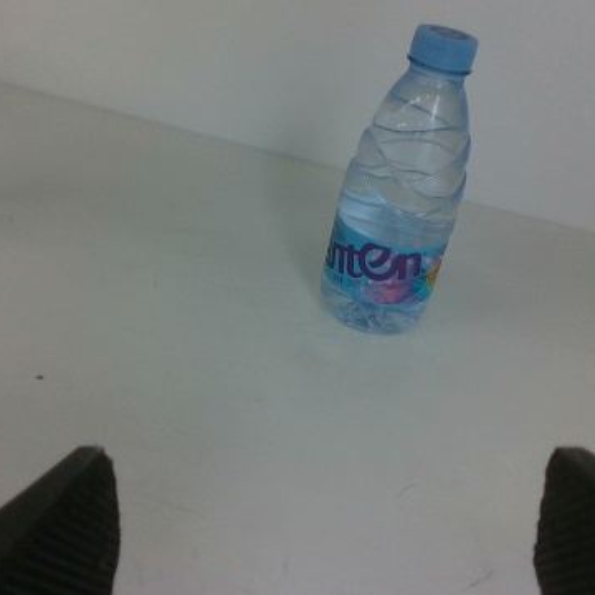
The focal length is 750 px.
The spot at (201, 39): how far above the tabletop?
7.6 cm

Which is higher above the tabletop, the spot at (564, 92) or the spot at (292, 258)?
the spot at (564, 92)

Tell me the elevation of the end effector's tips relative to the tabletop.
15.0 cm

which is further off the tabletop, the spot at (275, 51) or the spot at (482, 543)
the spot at (275, 51)

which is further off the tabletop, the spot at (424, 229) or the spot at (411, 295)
the spot at (424, 229)

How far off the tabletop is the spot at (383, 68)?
8.8 cm

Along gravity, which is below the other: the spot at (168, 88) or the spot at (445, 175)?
the spot at (168, 88)

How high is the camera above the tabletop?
23.8 cm

